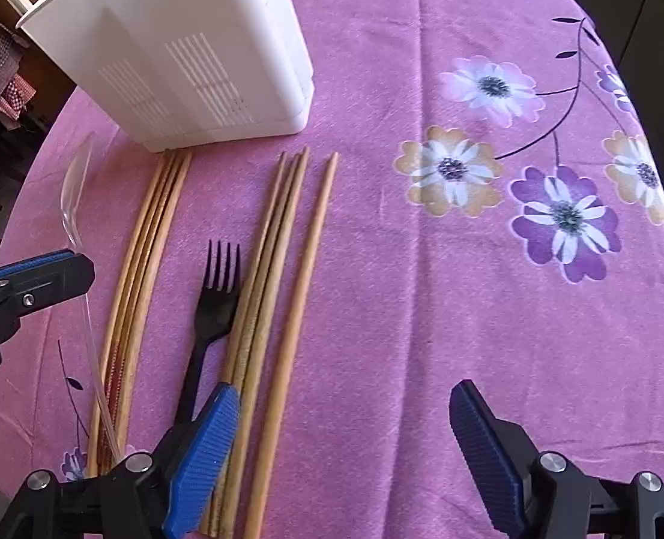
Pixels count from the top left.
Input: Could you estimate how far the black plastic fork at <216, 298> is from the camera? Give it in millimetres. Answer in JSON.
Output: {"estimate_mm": 204}
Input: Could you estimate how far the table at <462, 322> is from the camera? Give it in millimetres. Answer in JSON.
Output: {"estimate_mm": 175}
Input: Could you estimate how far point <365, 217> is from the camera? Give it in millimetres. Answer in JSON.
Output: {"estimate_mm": 205}
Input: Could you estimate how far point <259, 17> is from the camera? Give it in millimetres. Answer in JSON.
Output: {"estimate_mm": 145}
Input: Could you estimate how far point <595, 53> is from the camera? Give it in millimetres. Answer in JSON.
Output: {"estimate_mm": 217}
